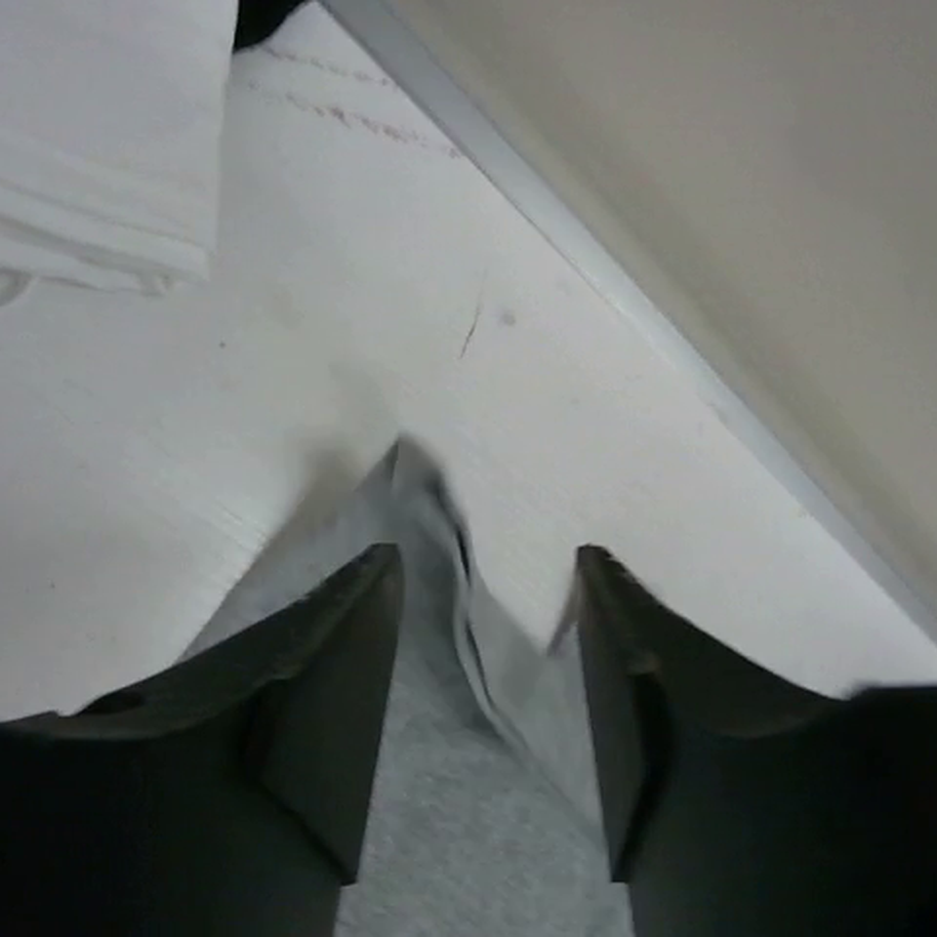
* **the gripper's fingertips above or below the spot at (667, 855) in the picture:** above
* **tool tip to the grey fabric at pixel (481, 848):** 19.2 cm
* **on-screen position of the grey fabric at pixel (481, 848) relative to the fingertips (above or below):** below
